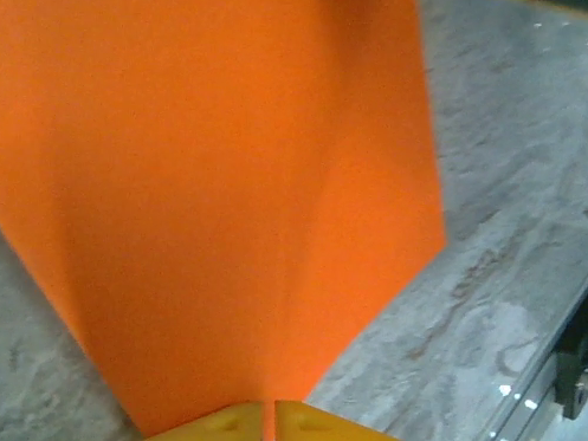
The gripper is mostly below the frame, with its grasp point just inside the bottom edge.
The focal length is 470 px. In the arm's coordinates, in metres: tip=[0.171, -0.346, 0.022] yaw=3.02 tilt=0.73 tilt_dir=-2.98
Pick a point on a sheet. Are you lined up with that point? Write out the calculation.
Sheet: pixel (208, 181)
Where the gripper would land, going straight down: (242, 410)
Offset right in the image ~ -0.008 m
Offset up in the image ~ 0.049 m
Image right, in the arm's axes = (cos(yaw), sin(yaw)) = (cos(3.02), sin(3.02)) = (-0.993, 0.121)
Image up, in the arm's axes = (-sin(yaw), cos(yaw)) = (-0.121, -0.993)
Move = offset right * image right + offset up * image up = -0.008 * (-0.993, 0.121) + 0.049 * (-0.121, -0.993) = (0.002, -0.050) m
New position = tip + move = (0.171, -0.346) + (0.002, -0.050) = (0.173, -0.396) m
Distance to move = sqrt(0.002**2 + (-0.050)**2) = 0.050 m
Lined up (within 0.02 m)? 0.050 >= 0.02, so no
